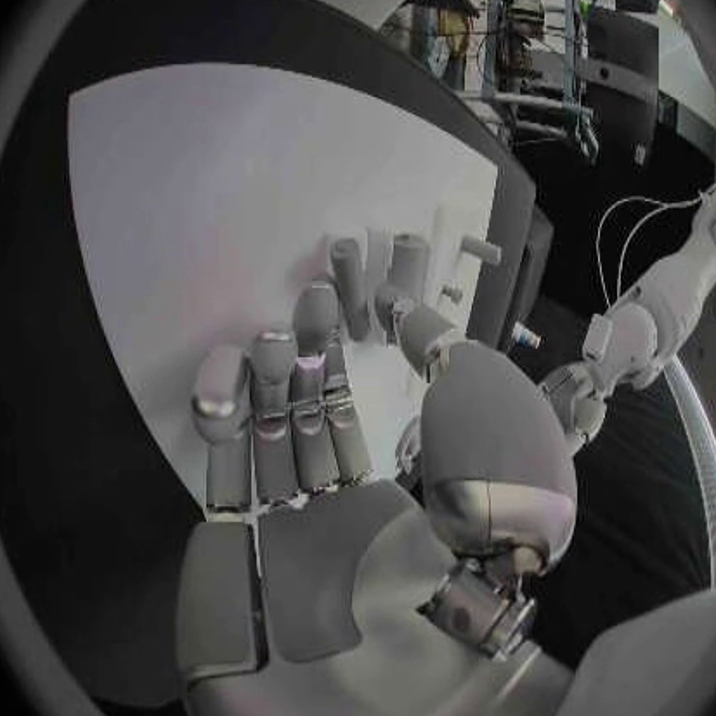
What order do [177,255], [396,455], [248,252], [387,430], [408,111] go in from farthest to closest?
[396,455] > [387,430] > [408,111] > [248,252] > [177,255]

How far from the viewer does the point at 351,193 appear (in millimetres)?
124

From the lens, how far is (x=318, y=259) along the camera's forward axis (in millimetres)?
127

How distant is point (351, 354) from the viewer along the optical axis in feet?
0.573

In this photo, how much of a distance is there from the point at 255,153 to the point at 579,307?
3.102 meters

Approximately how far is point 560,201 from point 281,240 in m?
3.072

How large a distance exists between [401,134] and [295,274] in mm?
108

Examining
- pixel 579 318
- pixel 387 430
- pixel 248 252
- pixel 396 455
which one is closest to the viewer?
pixel 248 252

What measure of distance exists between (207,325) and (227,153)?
0.204 ft

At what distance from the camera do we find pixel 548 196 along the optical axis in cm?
181.8

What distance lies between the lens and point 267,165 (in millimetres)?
89

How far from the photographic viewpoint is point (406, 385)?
0.882 ft

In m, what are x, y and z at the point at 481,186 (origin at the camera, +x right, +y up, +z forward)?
(0.149, 0.169, 0.228)

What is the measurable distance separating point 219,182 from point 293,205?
38mm

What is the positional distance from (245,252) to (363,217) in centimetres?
7.5

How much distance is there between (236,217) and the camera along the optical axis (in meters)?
0.089

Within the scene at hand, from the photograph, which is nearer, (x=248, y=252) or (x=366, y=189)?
(x=248, y=252)

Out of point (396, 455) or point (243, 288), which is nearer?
point (243, 288)

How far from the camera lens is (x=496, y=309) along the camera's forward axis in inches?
19.60

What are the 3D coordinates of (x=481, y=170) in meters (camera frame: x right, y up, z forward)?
(0.144, 0.179, 0.216)

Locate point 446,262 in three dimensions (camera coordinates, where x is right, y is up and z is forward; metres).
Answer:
(0.090, 0.079, 0.219)

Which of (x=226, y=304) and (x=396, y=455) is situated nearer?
(x=226, y=304)

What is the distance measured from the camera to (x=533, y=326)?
194.8 cm
